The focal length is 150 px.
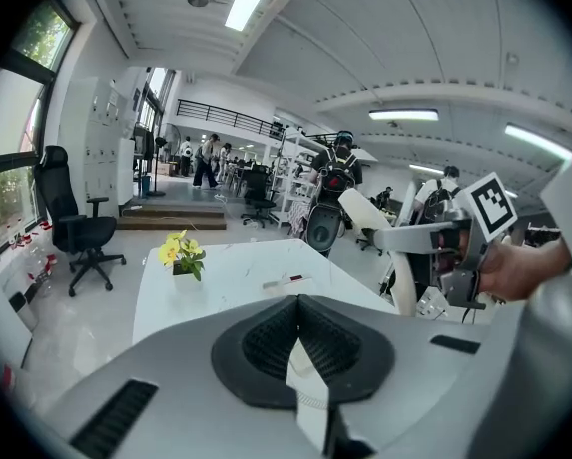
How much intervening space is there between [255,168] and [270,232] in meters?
1.408

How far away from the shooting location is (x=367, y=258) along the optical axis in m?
2.570

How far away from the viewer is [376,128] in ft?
10.251

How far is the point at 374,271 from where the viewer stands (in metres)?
2.161

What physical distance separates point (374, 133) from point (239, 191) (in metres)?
4.211

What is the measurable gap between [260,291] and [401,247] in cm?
38.7

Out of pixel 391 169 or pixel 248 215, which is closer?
pixel 248 215

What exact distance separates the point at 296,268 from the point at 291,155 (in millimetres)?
2780

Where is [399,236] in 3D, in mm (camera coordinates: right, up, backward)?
(132, -9, -148)

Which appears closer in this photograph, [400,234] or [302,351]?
[400,234]

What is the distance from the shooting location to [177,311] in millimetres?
294

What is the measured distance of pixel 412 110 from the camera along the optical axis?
1.413 metres

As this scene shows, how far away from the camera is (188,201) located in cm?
275.6

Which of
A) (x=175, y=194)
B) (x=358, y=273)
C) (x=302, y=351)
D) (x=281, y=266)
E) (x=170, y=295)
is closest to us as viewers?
(x=302, y=351)

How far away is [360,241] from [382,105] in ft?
9.748

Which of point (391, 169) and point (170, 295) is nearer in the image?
point (170, 295)

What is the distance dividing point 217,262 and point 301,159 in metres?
2.912

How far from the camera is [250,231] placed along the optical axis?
2.681m

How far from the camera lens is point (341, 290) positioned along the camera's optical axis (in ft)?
1.626

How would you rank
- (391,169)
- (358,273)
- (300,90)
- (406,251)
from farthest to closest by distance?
1. (391,169)
2. (300,90)
3. (358,273)
4. (406,251)

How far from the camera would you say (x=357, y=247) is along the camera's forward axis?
9.814ft

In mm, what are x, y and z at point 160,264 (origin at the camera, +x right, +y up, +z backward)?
(-409, -114, -411)

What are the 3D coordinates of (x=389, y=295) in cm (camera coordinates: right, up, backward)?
(121.8, -79.7, -147.2)
